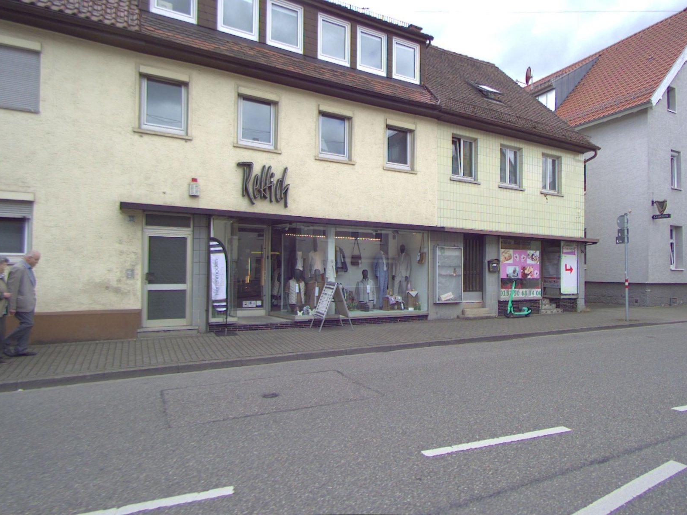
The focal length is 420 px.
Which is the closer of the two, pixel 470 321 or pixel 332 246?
pixel 470 321

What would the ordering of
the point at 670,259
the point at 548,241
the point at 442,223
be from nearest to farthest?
the point at 442,223, the point at 548,241, the point at 670,259

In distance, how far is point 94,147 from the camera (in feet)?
28.2

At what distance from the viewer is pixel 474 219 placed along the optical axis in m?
13.0

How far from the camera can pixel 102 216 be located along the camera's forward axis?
8.63 m

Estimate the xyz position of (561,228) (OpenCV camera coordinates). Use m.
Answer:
(7.86, -1.00, 14.91)

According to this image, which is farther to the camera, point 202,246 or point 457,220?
point 457,220

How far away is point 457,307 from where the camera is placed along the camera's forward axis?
1264 centimetres

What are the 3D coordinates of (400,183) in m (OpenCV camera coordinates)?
(1.61, -1.98, 11.79)

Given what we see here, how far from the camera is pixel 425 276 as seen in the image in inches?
475

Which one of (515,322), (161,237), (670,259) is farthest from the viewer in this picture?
(670,259)

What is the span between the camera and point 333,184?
10868 millimetres

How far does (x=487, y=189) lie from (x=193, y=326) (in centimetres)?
945

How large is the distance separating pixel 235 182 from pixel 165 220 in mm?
1695

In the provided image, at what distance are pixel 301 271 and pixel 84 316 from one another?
196 inches

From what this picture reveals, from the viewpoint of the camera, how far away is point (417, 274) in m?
12.5

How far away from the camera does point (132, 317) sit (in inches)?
343

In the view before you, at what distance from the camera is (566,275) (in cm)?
1490

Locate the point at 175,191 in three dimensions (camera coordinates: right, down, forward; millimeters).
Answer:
(-3573, -1361, 9225)

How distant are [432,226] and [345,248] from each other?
263 cm

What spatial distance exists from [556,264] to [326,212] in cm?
930

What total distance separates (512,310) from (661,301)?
330 inches

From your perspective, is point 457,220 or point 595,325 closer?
point 595,325
